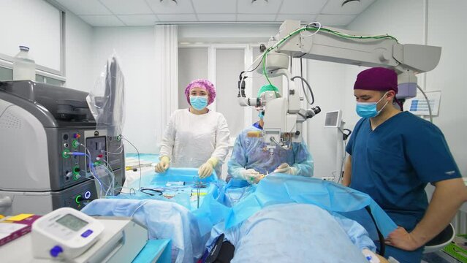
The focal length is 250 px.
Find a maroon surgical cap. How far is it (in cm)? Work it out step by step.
Position in the image: (377, 79)
Edges: (355, 80), (397, 79)
Size in pixels = sqrt((397 - 355)^2 + (80 - 79)^2) = 42 px
True size ≈ 21.0 cm
Distance = focal length * true size / size in pixels = 250 * 21.0 / 42 = 125.0 cm
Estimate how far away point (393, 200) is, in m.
1.234
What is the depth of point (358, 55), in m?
1.257
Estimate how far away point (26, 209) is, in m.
1.009
